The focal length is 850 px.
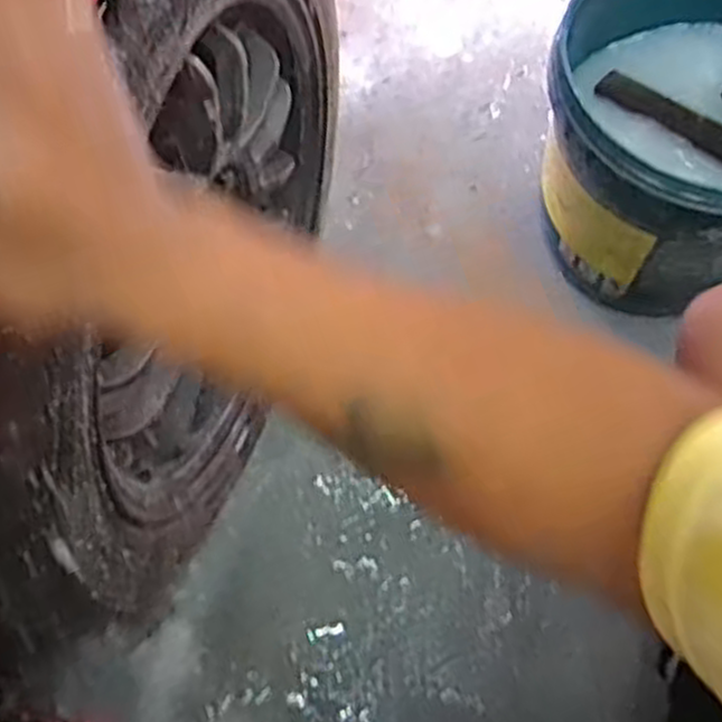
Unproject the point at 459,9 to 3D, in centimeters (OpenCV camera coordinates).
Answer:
(14.1, -50.7, 115.8)

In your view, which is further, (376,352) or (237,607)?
(237,607)

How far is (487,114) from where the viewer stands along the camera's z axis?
1087mm

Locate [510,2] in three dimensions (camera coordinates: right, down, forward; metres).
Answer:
(0.216, -0.519, 1.156)

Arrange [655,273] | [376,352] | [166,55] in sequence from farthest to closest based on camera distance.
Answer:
1. [655,273]
2. [166,55]
3. [376,352]

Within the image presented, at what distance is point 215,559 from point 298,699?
0.151 metres

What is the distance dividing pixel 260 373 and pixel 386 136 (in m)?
0.817

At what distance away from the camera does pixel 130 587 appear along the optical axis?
0.679 meters

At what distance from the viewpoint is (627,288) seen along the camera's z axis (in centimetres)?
92.8

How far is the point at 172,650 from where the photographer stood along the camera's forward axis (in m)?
0.899

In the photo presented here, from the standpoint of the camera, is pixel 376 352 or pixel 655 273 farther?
pixel 655 273

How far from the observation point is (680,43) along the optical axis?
0.868 m

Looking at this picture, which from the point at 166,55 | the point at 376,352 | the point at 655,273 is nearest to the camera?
the point at 376,352

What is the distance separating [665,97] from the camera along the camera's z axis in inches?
34.06

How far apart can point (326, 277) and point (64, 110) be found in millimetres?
107

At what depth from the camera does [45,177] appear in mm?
275

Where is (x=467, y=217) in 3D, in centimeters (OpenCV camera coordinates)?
(13.1, -17.8, 103.1)

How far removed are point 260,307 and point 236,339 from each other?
0.014 metres

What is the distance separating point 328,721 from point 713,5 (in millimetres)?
821

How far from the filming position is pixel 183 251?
0.987 ft

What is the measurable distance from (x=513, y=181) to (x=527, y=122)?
0.098 metres

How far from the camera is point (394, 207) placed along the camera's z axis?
1.044 metres
